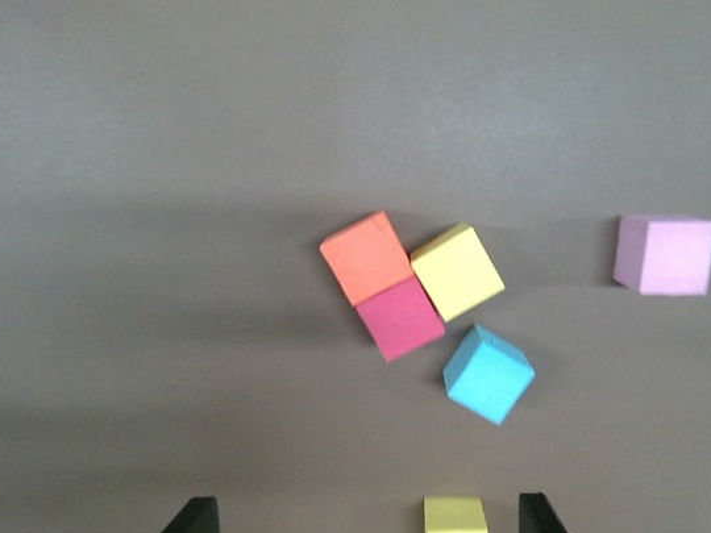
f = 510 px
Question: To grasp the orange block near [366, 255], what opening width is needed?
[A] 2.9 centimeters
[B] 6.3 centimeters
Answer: [B] 6.3 centimeters

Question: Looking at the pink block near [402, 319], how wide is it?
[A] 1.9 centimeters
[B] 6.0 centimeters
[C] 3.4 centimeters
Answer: [B] 6.0 centimeters

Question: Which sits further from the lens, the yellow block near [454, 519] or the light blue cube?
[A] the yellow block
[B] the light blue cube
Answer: [A] the yellow block

